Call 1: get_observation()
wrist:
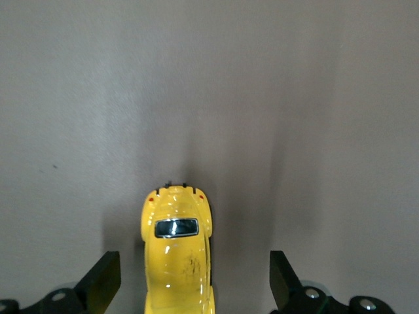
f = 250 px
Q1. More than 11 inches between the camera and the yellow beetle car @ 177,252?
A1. no

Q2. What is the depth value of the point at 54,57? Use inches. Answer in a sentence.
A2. The distance between the lens and the point at 54,57 is 6.2 inches.

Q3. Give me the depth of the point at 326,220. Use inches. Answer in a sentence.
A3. The estimated depth of the point at 326,220 from the camera is 7.5 inches.

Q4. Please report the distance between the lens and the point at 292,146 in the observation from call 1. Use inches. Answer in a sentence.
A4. Seen from the camera, the point at 292,146 in the observation from call 1 lies at a depth of 7.2 inches.

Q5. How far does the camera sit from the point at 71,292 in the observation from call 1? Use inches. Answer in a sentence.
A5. The distance from the camera to the point at 71,292 in the observation from call 1 is 4.2 inches.

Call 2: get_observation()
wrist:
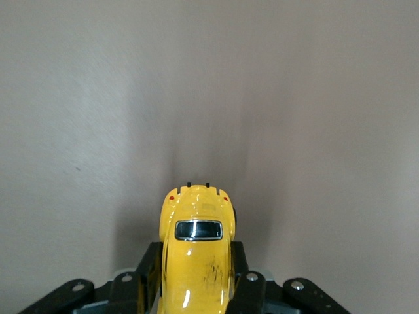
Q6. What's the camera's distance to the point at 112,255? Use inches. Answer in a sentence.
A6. Along the camera's viewing axis, the point at 112,255 is 7.4 inches out.

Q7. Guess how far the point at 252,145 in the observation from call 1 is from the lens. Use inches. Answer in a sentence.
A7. The point at 252,145 in the observation from call 1 sits 7.0 inches from the camera.

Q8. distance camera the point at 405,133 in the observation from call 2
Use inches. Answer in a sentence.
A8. The point at 405,133 in the observation from call 2 appears at a camera distance of 9.3 inches.

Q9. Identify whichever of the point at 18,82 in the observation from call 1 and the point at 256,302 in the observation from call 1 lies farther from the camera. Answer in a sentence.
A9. Of the two, the point at 18,82 in the observation from call 1 and the point at 256,302 in the observation from call 1, the farther is the point at 256,302 in the observation from call 1.

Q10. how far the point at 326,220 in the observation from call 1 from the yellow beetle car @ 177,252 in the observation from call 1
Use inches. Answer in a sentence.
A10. The direct distance between the point at 326,220 in the observation from call 1 and the yellow beetle car @ 177,252 in the observation from call 1 works out to 4.6 inches.

